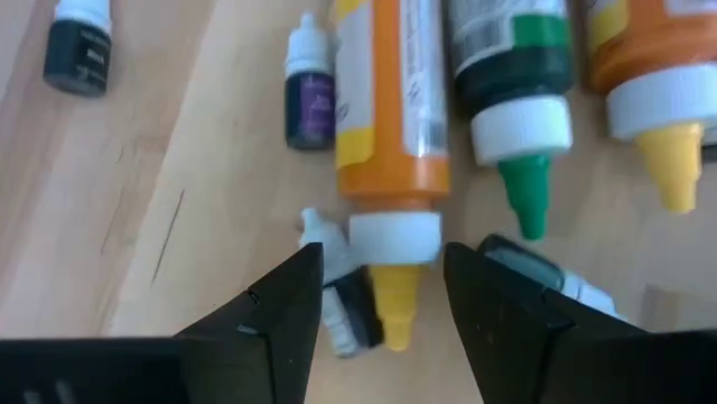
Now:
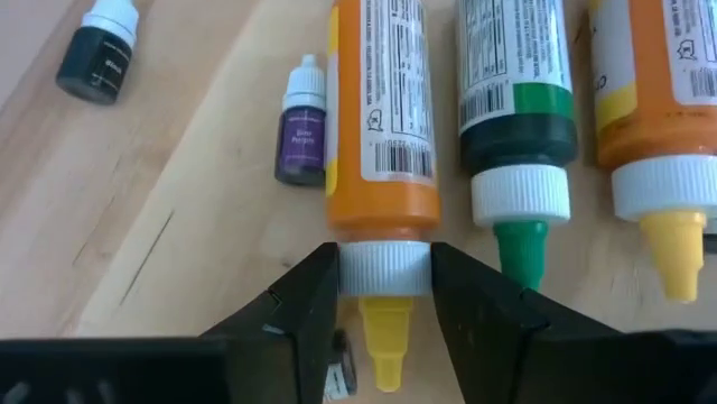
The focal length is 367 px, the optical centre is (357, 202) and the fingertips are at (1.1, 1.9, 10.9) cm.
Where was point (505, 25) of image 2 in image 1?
out of view
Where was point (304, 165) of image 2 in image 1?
[311, 131]
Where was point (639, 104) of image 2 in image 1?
[630, 20]
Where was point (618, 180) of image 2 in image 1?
[613, 101]
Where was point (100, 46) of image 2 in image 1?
[78, 39]
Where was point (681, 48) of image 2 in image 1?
out of view
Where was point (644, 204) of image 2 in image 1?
[640, 123]
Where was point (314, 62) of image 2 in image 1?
[313, 22]
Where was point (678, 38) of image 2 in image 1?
out of view
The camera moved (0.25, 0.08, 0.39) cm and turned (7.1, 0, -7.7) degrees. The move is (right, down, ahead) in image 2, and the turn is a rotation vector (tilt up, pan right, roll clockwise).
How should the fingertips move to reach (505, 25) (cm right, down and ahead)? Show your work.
Same point in image 1: out of view, so can't triangulate
Depth by eye ≈ 11.4 cm
Right of the camera = (x - centre x) · depth / focal length = (505 - 357) · 11.4 / 367 = 4.6 cm
Down from the camera = (y - centre y) · depth / focal length = (25 - 202) · 11.4 / 367 = -5.5 cm
Offset = (right, down, depth) - fingertips = (4.6, -5.5, 11.4) - (1.1, 1.9, 10.9) = (3.5, -7.4, 0.5) cm
Between the fingers? no
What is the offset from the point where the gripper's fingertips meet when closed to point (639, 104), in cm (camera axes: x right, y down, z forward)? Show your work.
Same point in image 1: (630, 20)
Lens distortion: small
Without the rotation = (630, 20) rotated by (-7.1, 0, 7.7) degrees = (636, 109)
Shift in y = 109 - 104 = 5 px, too small to triangulate
Depth by eye ≈ 10.9 cm
Right of the camera = (x - centre x) · depth / focal length = (639 - 357) · 10.9 / 367 = 8.4 cm
Down from the camera = (y - centre y) · depth / focal length = (104 - 202) · 10.9 / 367 = -2.9 cm
Offset = (right, down, depth) - fingertips = (8.4, -2.9, 10.9) - (1.1, 1.9, 10.9) = (7.3, -4.8, 0.0) cm
Between the fingers? no
